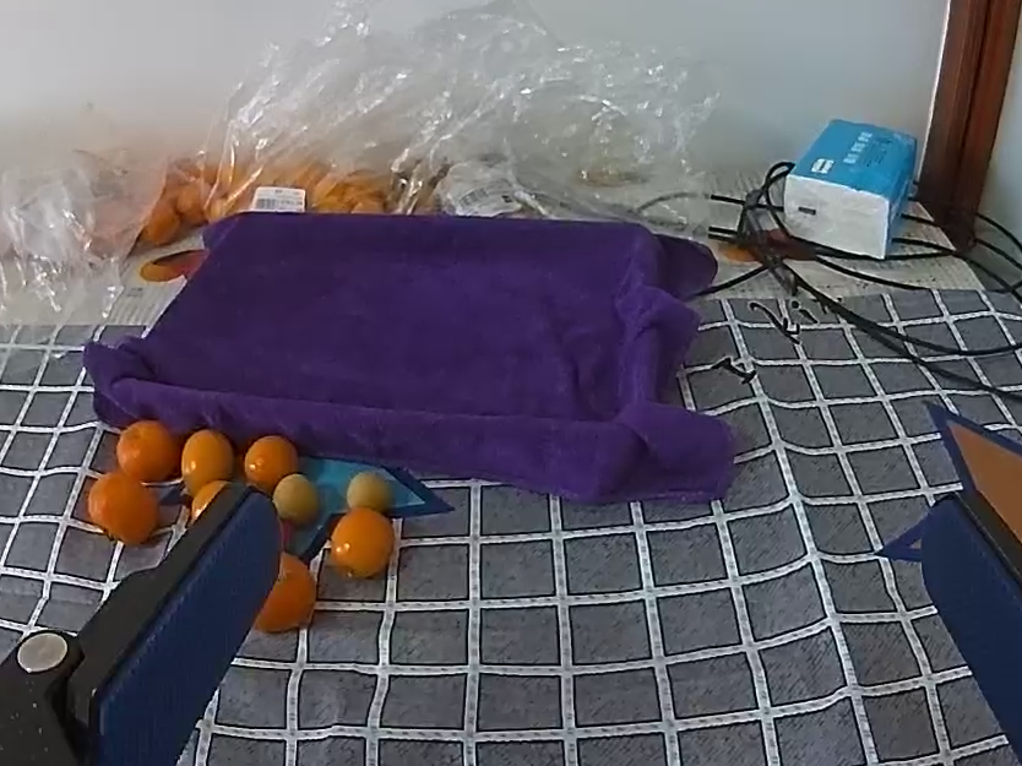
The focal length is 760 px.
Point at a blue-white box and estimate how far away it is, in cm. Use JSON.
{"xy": [848, 185], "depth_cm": 57.2}
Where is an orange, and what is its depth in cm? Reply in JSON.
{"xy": [297, 595], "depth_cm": 31.7}
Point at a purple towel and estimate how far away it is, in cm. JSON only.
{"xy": [440, 346], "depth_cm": 49.2}
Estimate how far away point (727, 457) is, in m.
0.393
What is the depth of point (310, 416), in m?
0.399
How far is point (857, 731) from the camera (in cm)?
27.1
